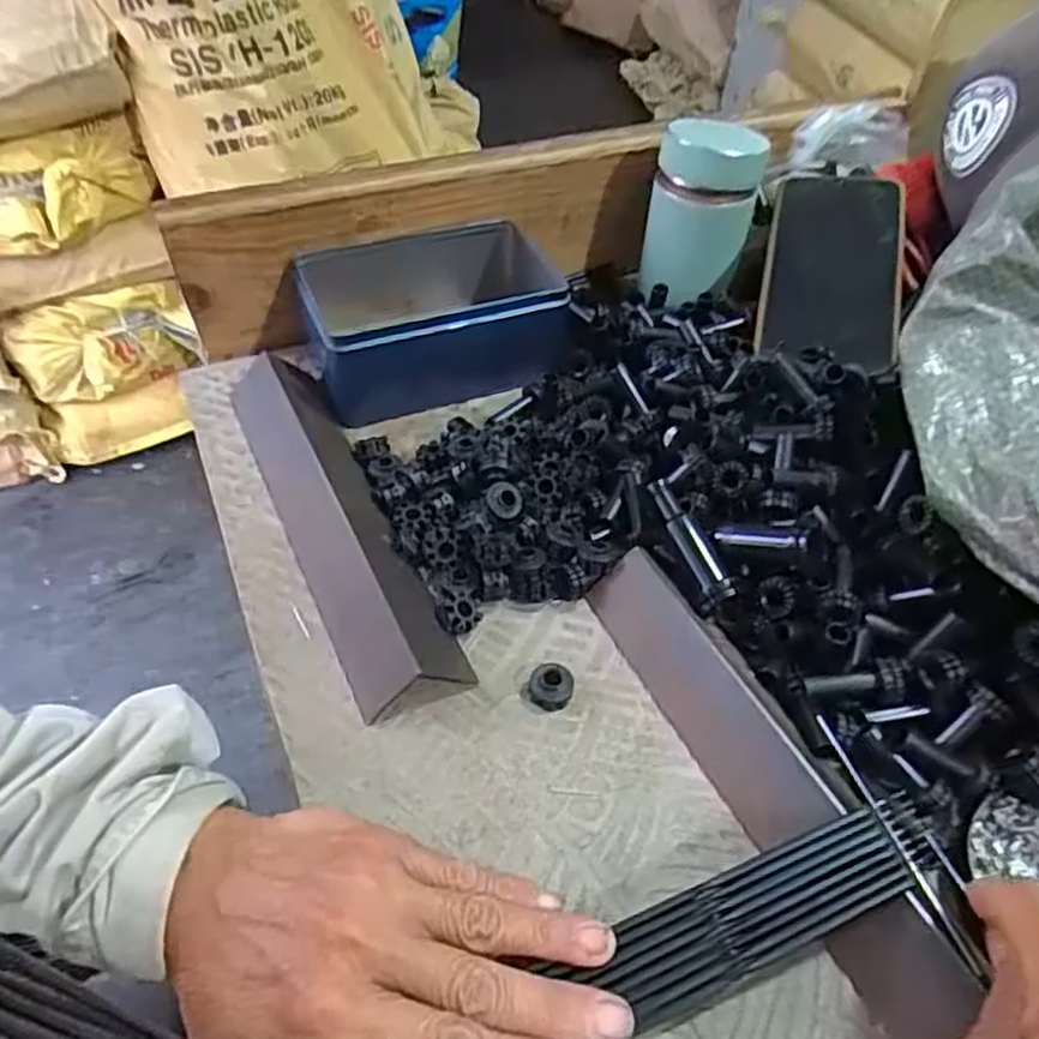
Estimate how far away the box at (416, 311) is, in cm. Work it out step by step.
Edges: (311, 346), (568, 283)
True span parallel to the image plane ~ 16.0 cm
Span in pixels = sqrt((568 - 311)**2 + (346 - 283)**2) = 265 px
Focal length ~ 800 px
Depth = focal length * true span / span in pixels = 800 * 16.0 / 265 = 48.3 cm
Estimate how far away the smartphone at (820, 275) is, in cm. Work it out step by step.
Edges: (868, 176), (868, 375)
True span parallel to the image plane ~ 11.6 cm
Span in pixels = 375 - 176 = 199 px
Depth = focal length * true span / span in pixels = 800 * 11.6 / 199 = 46.6 cm
